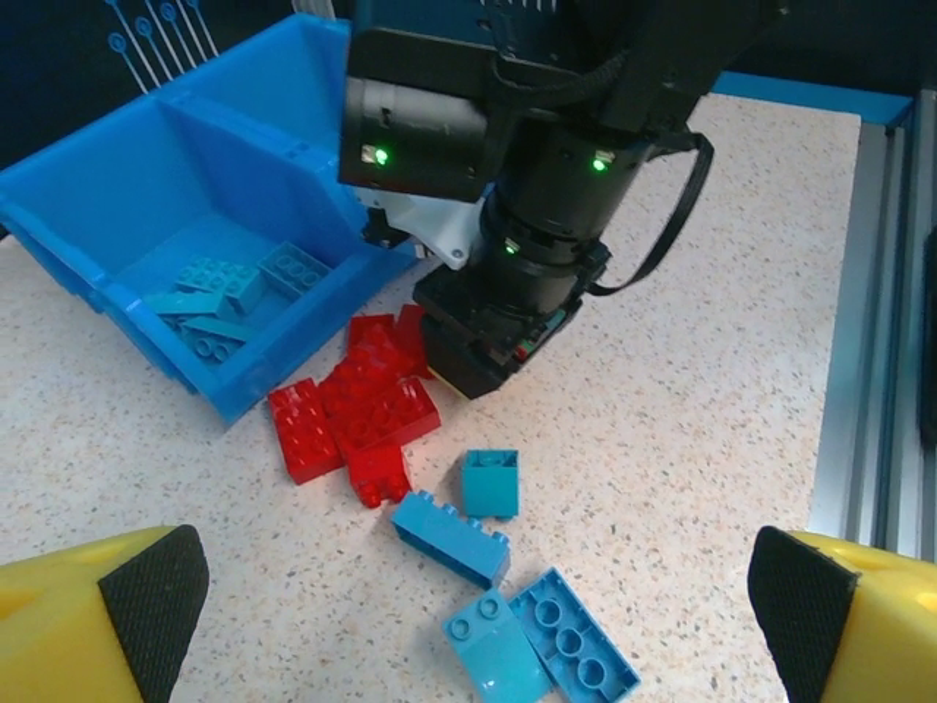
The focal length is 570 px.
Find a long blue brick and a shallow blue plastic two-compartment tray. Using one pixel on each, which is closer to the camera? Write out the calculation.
Long blue brick: pixel (486, 636), depth: about 26.0 cm
Shallow blue plastic two-compartment tray: pixel (215, 167), depth: about 46.5 cm
Compare the depths: 26.0 < 46.5
Closer: long blue brick
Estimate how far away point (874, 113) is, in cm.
56.0
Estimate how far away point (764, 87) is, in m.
0.59
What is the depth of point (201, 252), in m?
0.49
